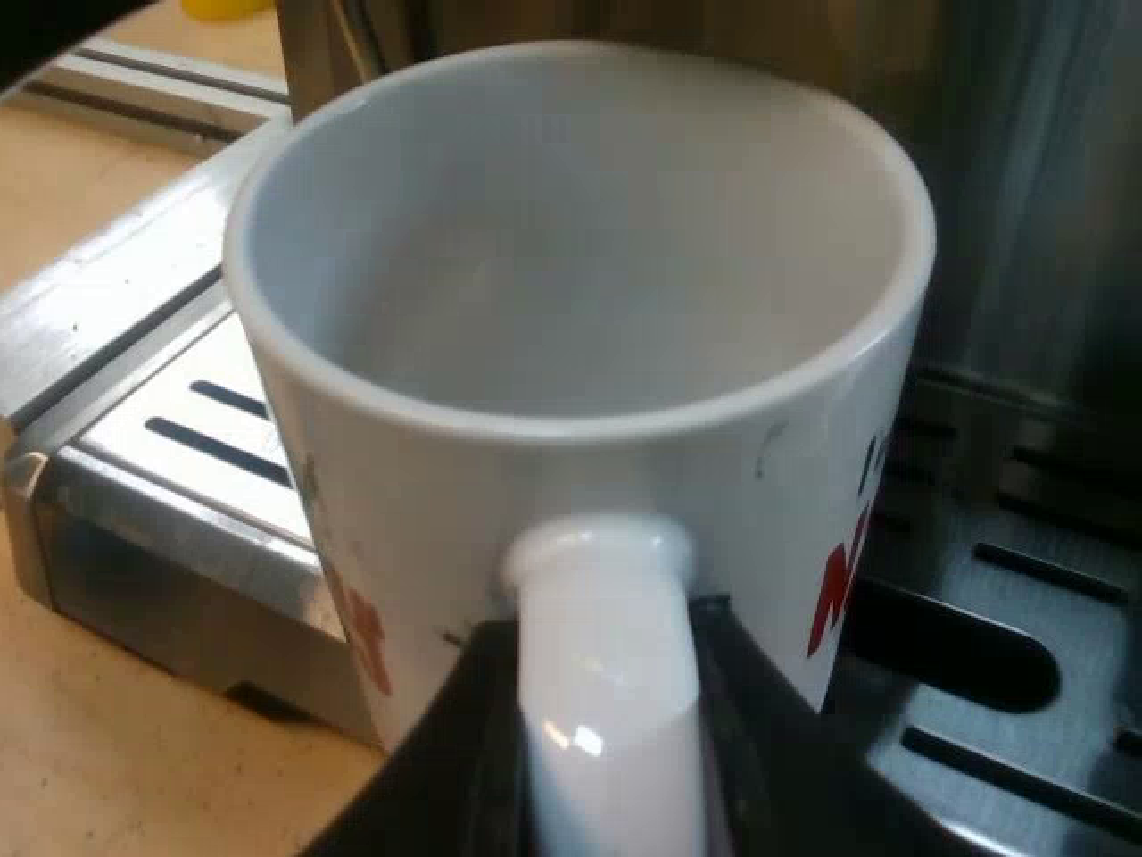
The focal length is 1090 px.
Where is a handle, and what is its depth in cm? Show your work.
Position in the image: (609, 670)
Edge pixels: (521, 692), (699, 682)
Size in pixels = √((699 - 521)² + (692 - 682)²) = 178 px
Real size ≈ 1.5 cm
Distance from the camera = focal length × real size / size in pixels = 1090 × 1.5 / 178 = 9.2 cm
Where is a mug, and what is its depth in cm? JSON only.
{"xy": [577, 299], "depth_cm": 18.4}
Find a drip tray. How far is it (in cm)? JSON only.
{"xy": [989, 673], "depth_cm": 20.9}
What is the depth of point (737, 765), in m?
0.080
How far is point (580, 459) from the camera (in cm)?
10.5
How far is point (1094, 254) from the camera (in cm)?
22.4
